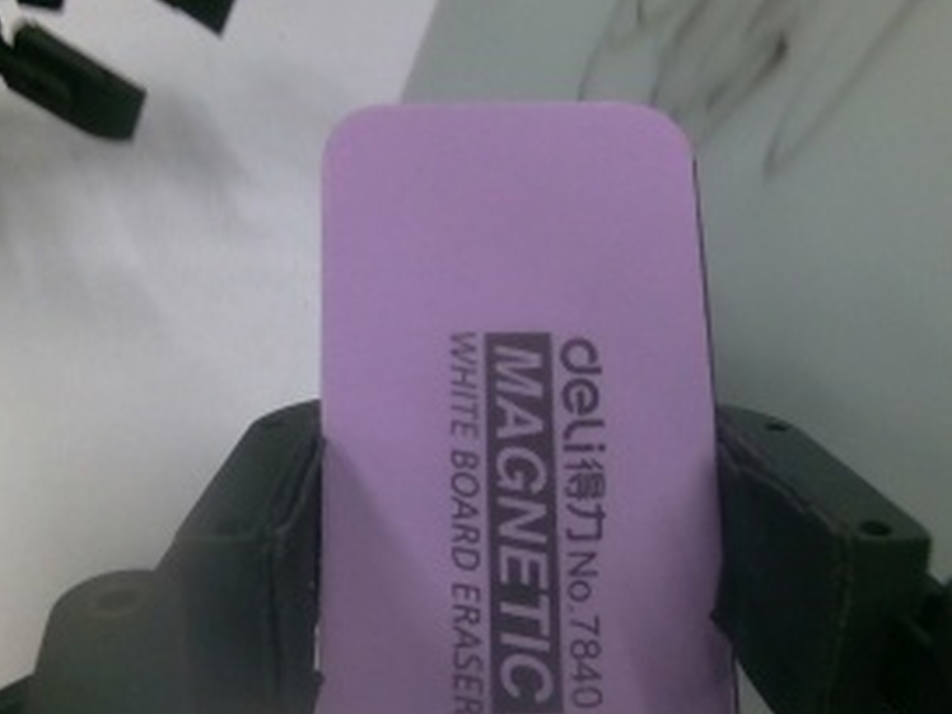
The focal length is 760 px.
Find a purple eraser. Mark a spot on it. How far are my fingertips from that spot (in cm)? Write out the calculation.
Where the fingertips would meet: pixel (506, 471), depth: about 11.2 cm
Purple eraser: pixel (526, 701), depth: about 8.7 cm
Forward = object depth - fingertip depth = 8.7 - 11.2 = -2.5 cm
Right of the fingertips: about 0.0 cm
Down from the fingertips: about 2.5 cm
Straight-line distance = sqrt(forward^2 + right^2 + down^2) = sqrt((-2.5)^2 + 0.0^2 + 2.5^2) = 3.5 cm
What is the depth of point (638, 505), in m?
0.088
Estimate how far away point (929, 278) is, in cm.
11.9
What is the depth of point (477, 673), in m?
0.087
